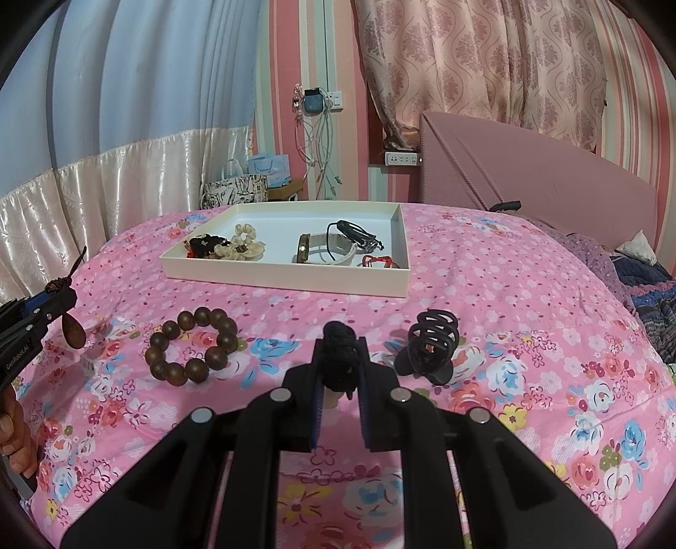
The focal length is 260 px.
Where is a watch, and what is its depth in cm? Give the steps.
Position in the image: (341, 245)
Opposite edges: (297, 247), (356, 250)
Size in the image = sqrt((356 - 297)**2 + (250 - 247)**2) = 59 px
Physical size ~ 7.2 cm
Distance from the camera = focal length * physical size / size in the image = 260 * 7.2 / 59 = 31.7 cm
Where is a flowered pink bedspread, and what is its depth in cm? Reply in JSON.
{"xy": [550, 353], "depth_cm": 17.2}
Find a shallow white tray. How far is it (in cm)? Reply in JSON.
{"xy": [280, 224], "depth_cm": 46.5}
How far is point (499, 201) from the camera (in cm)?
95.9
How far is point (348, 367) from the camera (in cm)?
9.9
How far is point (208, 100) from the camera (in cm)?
63.3
